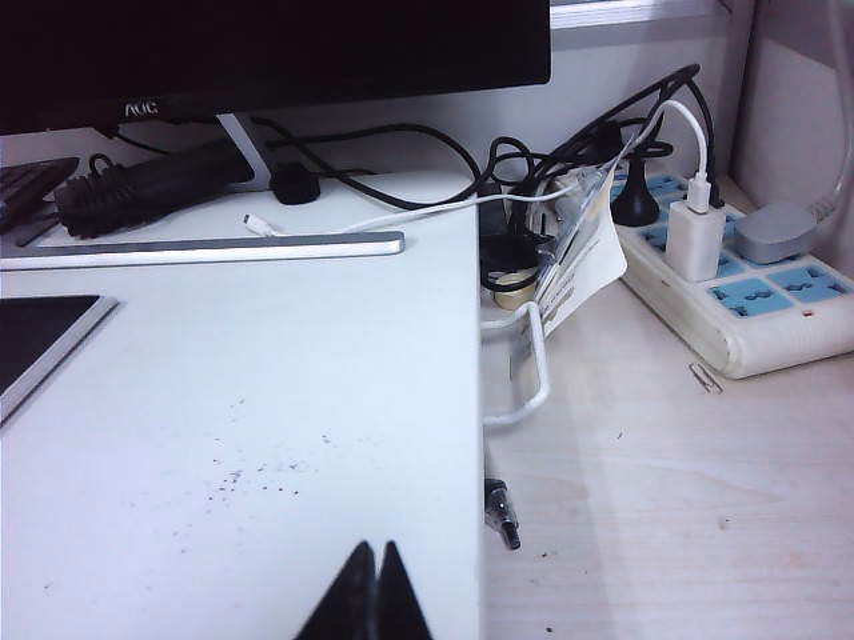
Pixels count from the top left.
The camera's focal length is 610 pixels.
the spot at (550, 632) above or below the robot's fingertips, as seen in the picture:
below
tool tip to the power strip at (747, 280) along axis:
27 cm
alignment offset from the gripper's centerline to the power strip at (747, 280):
right: 19 cm and down: 9 cm
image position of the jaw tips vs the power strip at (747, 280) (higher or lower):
lower
